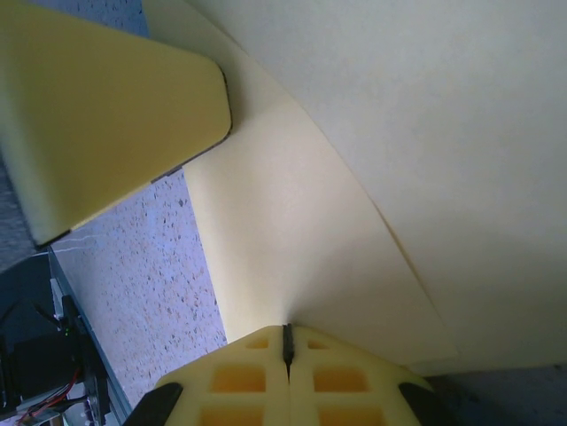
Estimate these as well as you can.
Input: What distance is the point at (42, 343) from the camera at in mm?
Output: 388 millimetres
Input: What distance is the point at (307, 319) from the camera at in mm?
Output: 91 millimetres
Input: What distance is the point at (19, 186) from the camera at in mm?
Output: 49 millimetres
Input: What distance is the point at (184, 278) from the camera at in mm?
Output: 157 millimetres
